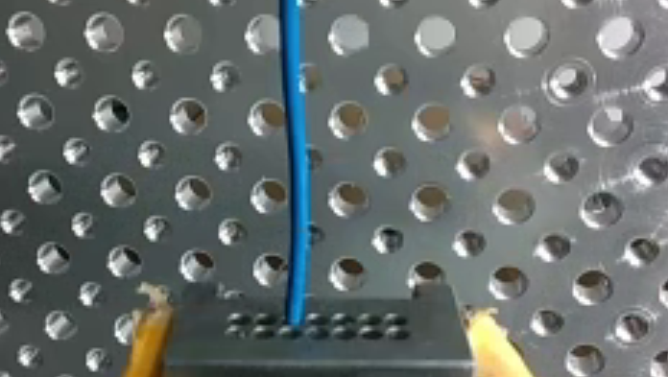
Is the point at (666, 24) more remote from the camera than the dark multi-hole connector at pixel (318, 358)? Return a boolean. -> true
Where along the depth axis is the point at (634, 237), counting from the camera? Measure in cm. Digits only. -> 20.9
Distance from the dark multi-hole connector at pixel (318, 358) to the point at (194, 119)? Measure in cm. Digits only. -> 11.5
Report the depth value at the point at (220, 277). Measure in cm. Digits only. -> 22.7
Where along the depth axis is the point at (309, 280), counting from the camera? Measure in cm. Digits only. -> 22.3
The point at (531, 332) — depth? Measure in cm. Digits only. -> 22.0
